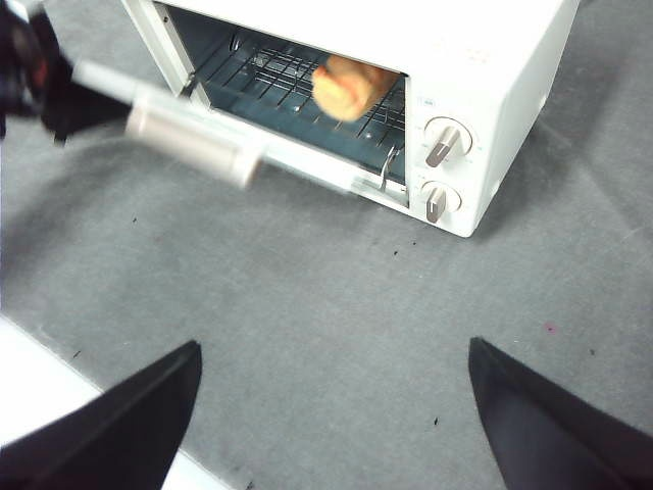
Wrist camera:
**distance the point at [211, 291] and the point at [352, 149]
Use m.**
~0.216 meters.

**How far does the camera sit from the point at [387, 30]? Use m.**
~0.333 meters.

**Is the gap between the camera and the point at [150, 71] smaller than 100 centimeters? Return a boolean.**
True

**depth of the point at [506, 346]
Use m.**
~0.411 meters.

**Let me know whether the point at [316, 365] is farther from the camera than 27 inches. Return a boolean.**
False

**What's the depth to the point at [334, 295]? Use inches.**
~18.0 inches.

